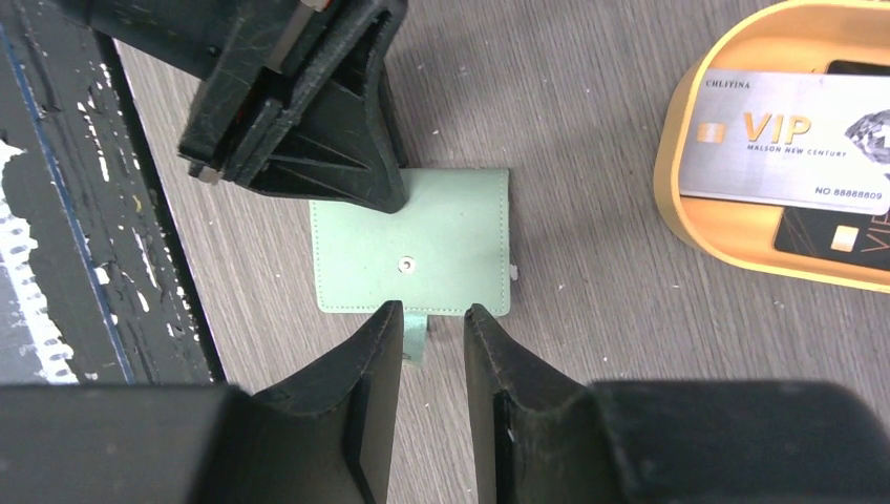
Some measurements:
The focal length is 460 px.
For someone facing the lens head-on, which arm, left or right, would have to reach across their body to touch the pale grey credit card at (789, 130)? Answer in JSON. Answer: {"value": "right"}
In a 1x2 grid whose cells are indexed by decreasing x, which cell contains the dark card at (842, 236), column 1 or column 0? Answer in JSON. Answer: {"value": "column 0"}
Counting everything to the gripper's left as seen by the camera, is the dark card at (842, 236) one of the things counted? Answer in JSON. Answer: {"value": "no"}
